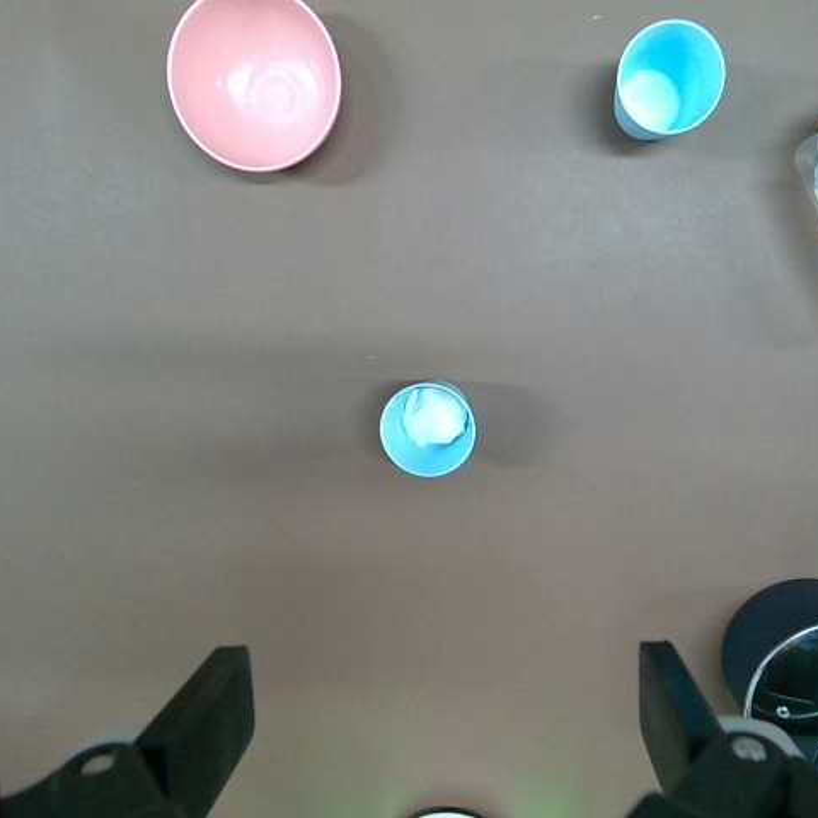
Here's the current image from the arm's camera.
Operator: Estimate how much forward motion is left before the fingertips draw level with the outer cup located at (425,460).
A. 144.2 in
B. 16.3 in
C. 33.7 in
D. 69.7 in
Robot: B.
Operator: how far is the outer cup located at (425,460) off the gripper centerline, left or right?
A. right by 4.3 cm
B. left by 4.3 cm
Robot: B.
